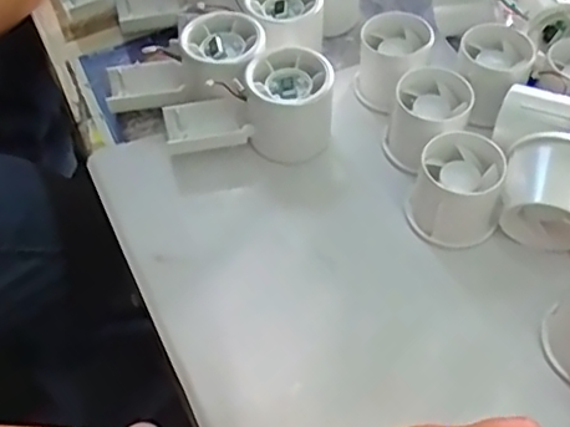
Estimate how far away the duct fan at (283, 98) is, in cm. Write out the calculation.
Edge pixels: (289, 46), (289, 163)
True size ≈ 8.0 cm
Size in pixels = 163 - 46 = 117 px
Focal length ≈ 690 px
Distance from the camera = focal length * true size / size in pixels = 690 * 8.0 / 117 = 47.2 cm
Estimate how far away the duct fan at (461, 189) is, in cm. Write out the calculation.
Edge pixels: (455, 130), (455, 248)
True size ≈ 7.4 cm
Size in pixels = 248 - 130 = 118 px
Distance from the camera = focal length * true size / size in pixels = 690 * 7.4 / 118 = 43.3 cm
